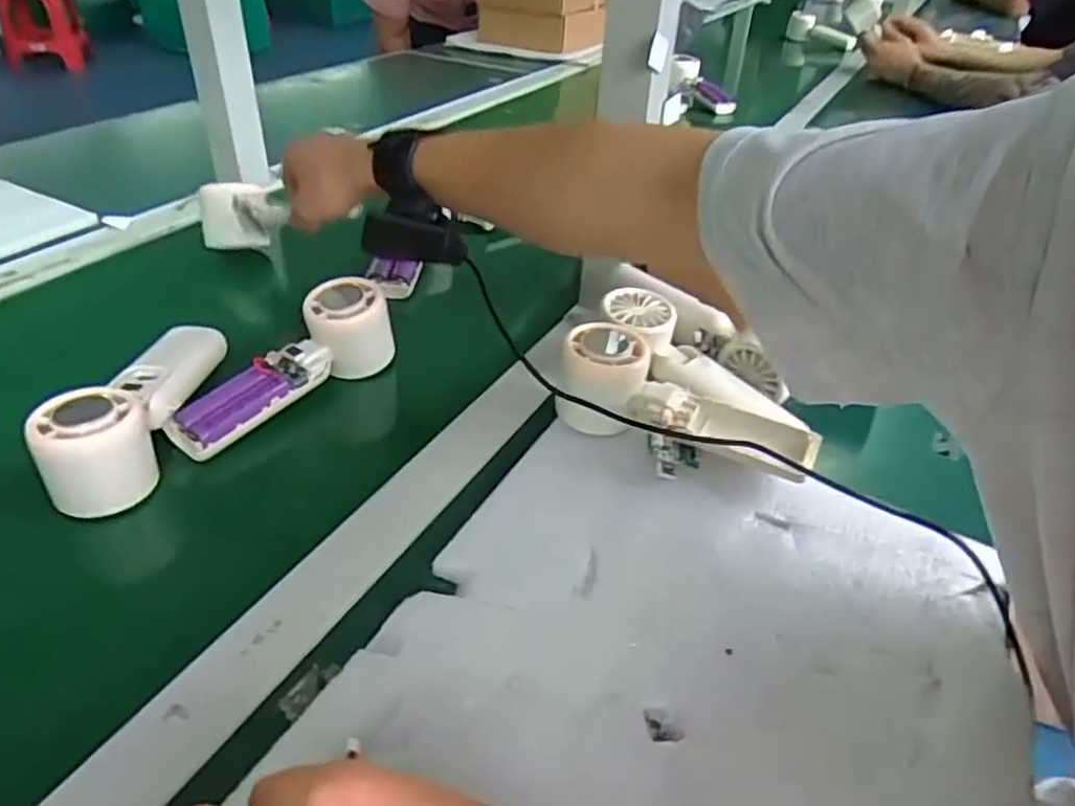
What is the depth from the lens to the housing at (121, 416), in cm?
45.8
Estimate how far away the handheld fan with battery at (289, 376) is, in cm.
49.1
